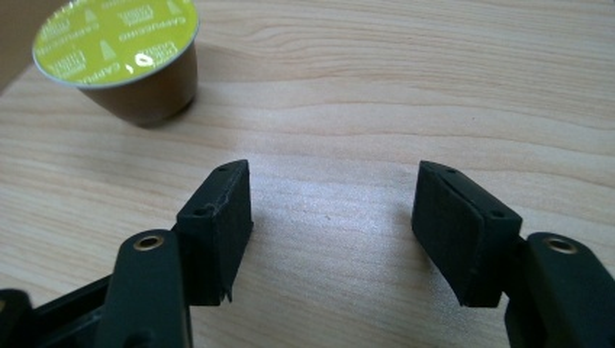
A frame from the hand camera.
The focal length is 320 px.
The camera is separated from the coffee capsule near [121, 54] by 98 mm.
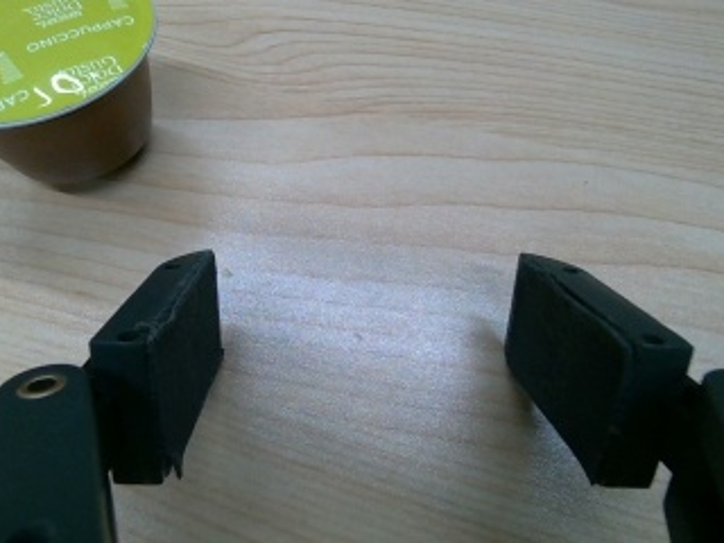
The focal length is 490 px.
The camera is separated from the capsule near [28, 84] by 89 mm.
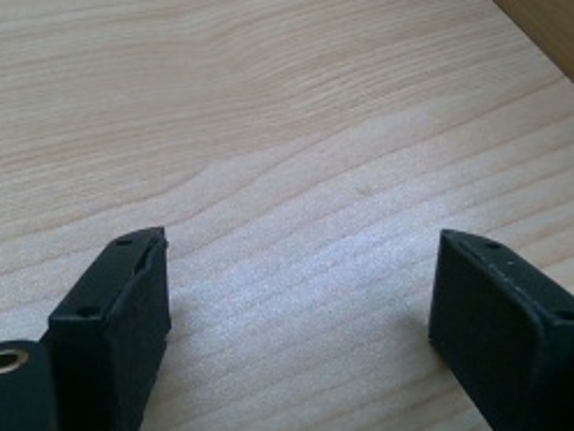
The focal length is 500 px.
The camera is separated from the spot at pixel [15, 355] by 63 mm.
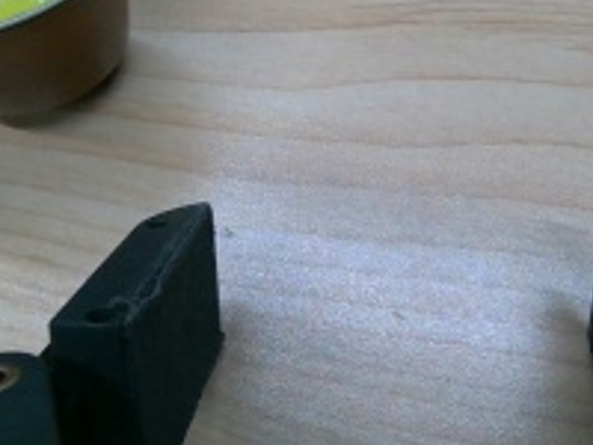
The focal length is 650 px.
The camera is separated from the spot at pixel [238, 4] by 146 mm.
